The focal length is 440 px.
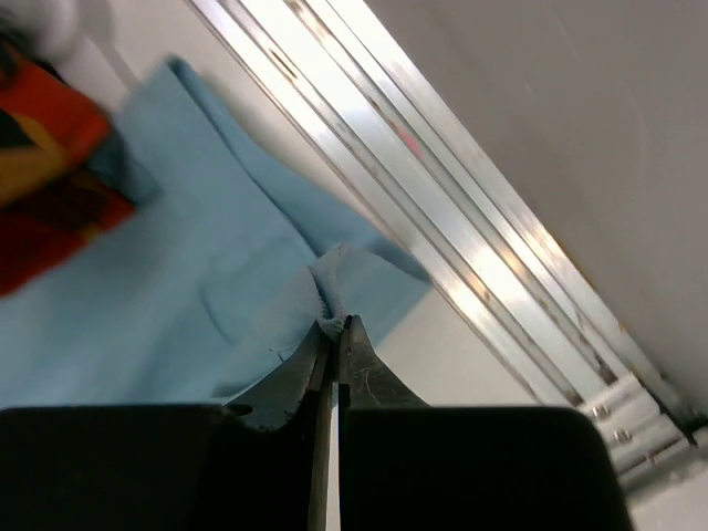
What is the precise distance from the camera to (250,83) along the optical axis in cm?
27.1

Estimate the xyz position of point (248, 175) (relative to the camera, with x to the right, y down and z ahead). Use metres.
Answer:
(-0.068, -0.059, 0.276)

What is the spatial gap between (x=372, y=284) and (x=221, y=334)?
107mm

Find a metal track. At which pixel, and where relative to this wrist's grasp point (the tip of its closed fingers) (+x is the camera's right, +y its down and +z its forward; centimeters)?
(466, 210), offset (8.0, -5.8, 14.7)

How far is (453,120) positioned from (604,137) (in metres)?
0.098

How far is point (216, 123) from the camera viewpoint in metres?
0.268

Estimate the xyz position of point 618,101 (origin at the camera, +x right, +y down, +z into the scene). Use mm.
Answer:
(164, -104, 269)

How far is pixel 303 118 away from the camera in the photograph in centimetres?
27.7

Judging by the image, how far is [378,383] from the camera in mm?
87

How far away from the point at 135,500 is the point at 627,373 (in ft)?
1.239

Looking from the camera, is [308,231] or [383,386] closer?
[383,386]

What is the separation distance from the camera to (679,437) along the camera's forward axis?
0.341 m

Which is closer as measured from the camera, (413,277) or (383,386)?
(383,386)

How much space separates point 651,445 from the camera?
0.345 metres

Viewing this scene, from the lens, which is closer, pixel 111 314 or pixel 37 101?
pixel 37 101

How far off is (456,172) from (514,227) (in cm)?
5.6

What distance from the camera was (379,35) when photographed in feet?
0.864

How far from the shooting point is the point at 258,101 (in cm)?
27.3
